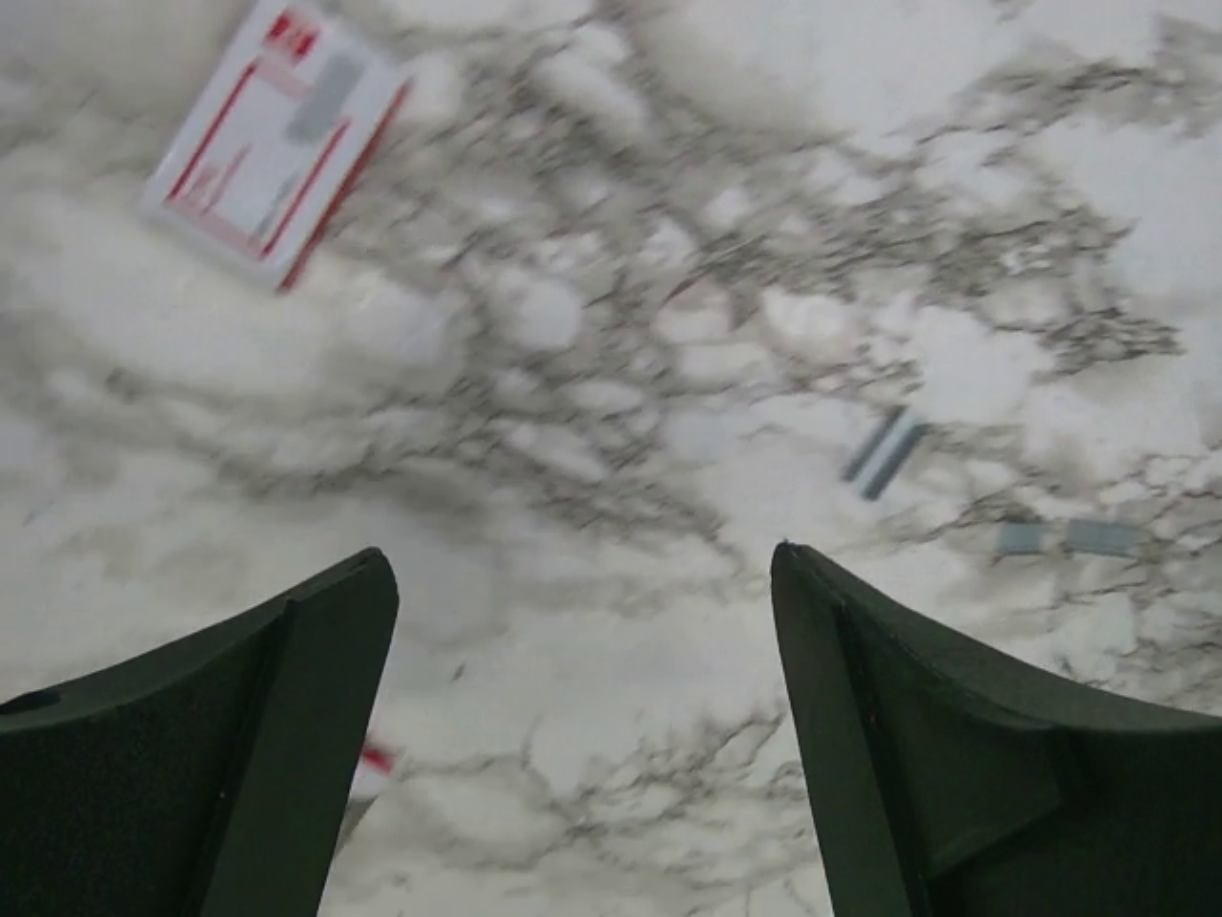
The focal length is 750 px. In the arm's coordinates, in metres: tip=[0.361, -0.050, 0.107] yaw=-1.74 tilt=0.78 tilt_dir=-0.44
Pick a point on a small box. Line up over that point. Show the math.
Small box: pixel (273, 144)
Where the gripper would land: (518, 491)
Gap right in the image ≈ -0.064 m
Gap up in the image ≈ 0.097 m
Image right, in the arm's axes = (cos(yaw), sin(yaw)) = (cos(-1.74), sin(-1.74)) = (-0.168, -0.986)
Image up, in the arm's axes = (-sin(yaw), cos(yaw)) = (0.986, -0.168)
Move = gap right × image right + gap up × image up = -0.064 × (-0.168, -0.986) + 0.097 × (0.986, -0.168) = (0.106, 0.047) m
Target = tip + move = (0.361, -0.050) + (0.106, 0.047) = (0.467, -0.003) m
Length of the move = √(0.106² + 0.047²) = 0.116 m
Lined up already (within 0.02 m)? 0.116 ≥ 0.02, so no
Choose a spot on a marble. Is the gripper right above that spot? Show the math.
Marble: pixel (652, 249)
Where the gripper would land: (518, 491)
Gap right in the image ≈ 0.043 m
Gap up in the image ≈ 0.075 m
Image right, in the arm's axes = (cos(yaw), sin(yaw)) = (cos(-1.74), sin(-1.74)) = (-0.168, -0.986)
Image up, in the arm's axes = (-sin(yaw), cos(yaw)) = (0.986, -0.168)
Move = gap right × image right + gap up × image up = 0.043 × (-0.168, -0.986) + 0.075 × (0.986, -0.168) = (0.067, -0.055) m
Target = tip + move = (0.361, -0.050) + (0.067, -0.055) = (0.428, -0.105) m
Length of the move = √(0.067² + (-0.055)²) = 0.087 m
Lined up (within 0.02 m)? 0.087 ≥ 0.02, so no
